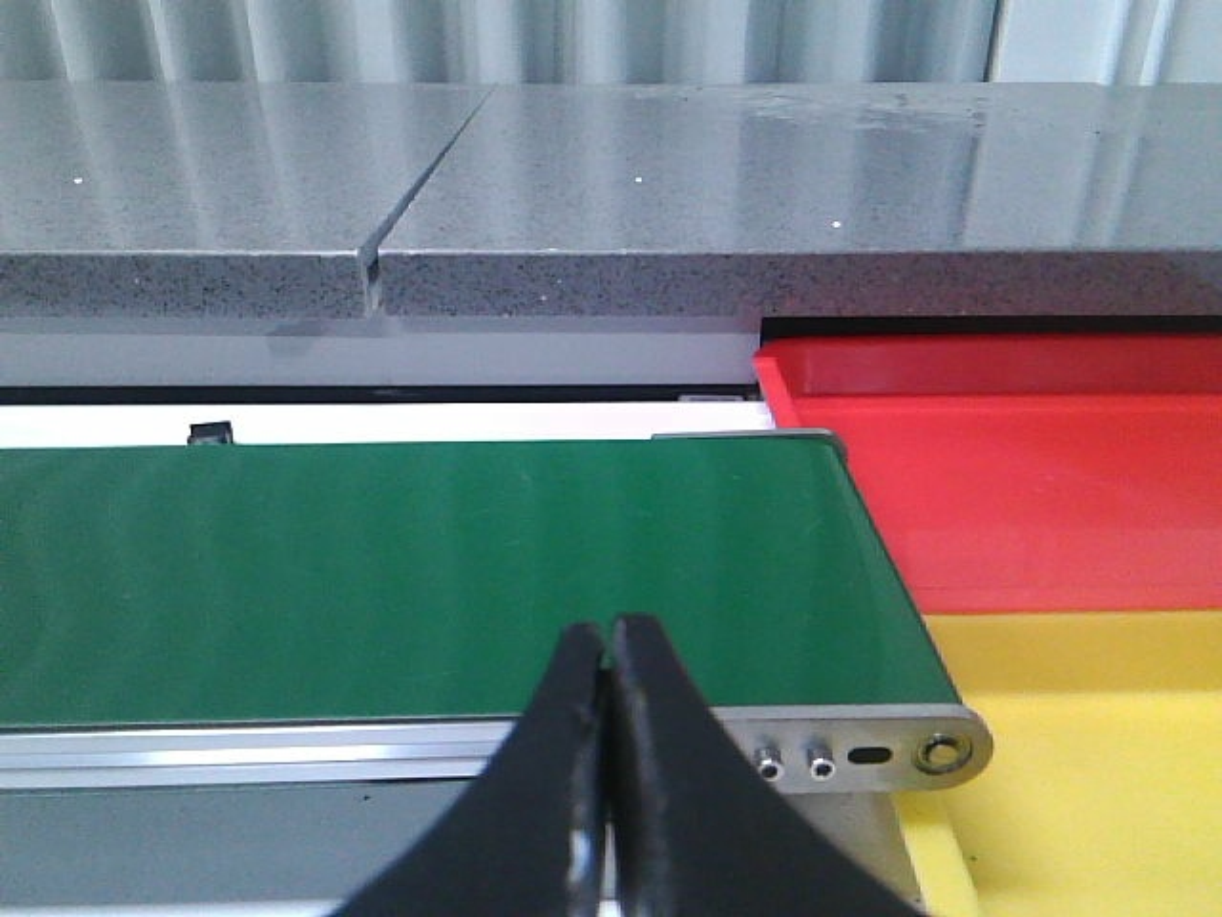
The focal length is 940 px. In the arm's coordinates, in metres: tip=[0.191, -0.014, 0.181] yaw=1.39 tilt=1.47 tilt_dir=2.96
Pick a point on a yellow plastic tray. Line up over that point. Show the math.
Yellow plastic tray: pixel (1093, 816)
Going straight down, the gripper lands: below the picture
Offset right in the picture: about 0.149 m
Offset up in the picture: about 0.128 m
Picture right, in the arm's axes = (cos(yaw), sin(yaw)) = (cos(1.39), sin(1.39)) = (0.180, 0.984)
Picture up, in the arm's axes = (-sin(yaw), cos(yaw)) = (-0.984, 0.180)
Move = offset right * picture right + offset up * picture up = 0.149 * (0.180, 0.984) + 0.128 * (-0.984, 0.180) = (-0.099, 0.170) m
Goal = tip + move = (0.191, -0.014) + (-0.099, 0.170) = (0.092, 0.156) m
Distance to move = sqrt((-0.099)^2 + 0.170^2) = 0.197 m
Already lined up (within 0.02 m)? 0.197 >= 0.02, so no
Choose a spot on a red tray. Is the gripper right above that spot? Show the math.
Red tray: pixel (1037, 472)
Going straight down, the gripper lands: below the picture
Offset right in the picture: about 0.216 m
Offset up in the picture: about 0.339 m
Picture right, in the arm's axes = (cos(yaw), sin(yaw)) = (cos(1.39), sin(1.39)) = (0.180, 0.984)
Picture up, in the arm's axes = (-sin(yaw), cos(yaw)) = (-0.984, 0.180)
Move = offset right * picture right + offset up * picture up = 0.216 * (0.180, 0.984) + 0.339 * (-0.984, 0.180) = (-0.295, 0.274) m
Goal = tip + move = (0.191, -0.014) + (-0.295, 0.274) = (-0.104, 0.260) m
Distance to move = sqrt((-0.295)^2 + 0.274^2) = 0.403 m
Lined up (within 0.02 m)? 0.403 >= 0.02, so no
